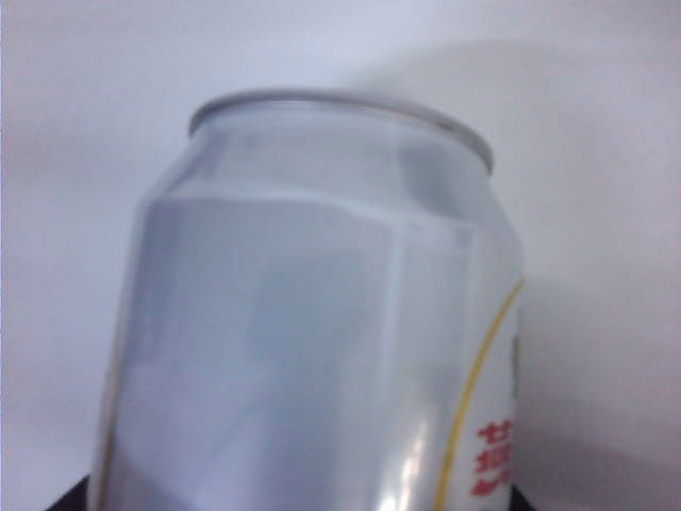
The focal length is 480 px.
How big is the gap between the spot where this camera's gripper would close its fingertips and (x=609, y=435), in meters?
0.06

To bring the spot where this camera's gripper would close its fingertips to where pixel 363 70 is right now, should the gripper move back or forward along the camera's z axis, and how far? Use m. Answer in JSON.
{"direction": "forward", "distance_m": 0.032}

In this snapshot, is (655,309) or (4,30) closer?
(655,309)

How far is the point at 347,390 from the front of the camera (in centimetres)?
7.0

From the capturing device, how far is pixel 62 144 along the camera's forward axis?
0.544ft

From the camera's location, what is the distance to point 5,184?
174 mm

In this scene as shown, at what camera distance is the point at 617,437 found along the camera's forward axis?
0.10m

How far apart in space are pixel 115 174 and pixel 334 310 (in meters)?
0.12

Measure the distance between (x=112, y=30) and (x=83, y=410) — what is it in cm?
12.4

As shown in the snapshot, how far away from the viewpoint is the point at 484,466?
80mm

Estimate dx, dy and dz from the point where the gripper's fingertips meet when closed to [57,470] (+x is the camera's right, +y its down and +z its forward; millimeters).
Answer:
(-80, 30, 54)

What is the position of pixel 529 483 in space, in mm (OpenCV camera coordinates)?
(38, 48, 102)

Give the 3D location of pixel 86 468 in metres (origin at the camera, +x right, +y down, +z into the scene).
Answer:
(-0.078, 0.065, 0.146)

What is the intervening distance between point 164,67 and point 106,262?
0.06 metres

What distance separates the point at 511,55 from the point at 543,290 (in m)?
0.06

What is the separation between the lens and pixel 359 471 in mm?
69

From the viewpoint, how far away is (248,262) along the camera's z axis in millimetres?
72

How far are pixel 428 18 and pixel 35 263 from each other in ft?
0.48

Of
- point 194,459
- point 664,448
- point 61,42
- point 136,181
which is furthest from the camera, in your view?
point 61,42

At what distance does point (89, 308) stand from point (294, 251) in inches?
4.31

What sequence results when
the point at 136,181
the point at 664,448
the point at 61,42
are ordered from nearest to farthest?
the point at 664,448
the point at 136,181
the point at 61,42

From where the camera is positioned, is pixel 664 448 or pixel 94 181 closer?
pixel 664 448

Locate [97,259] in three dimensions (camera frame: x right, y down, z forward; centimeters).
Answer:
(-7.9, 0.2, 15.4)

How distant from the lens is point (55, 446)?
151mm

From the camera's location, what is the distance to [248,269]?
0.237ft

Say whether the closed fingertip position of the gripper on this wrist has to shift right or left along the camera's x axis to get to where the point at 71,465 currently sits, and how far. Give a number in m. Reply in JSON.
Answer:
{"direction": "left", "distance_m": 0.075}

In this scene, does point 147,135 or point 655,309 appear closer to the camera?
point 655,309
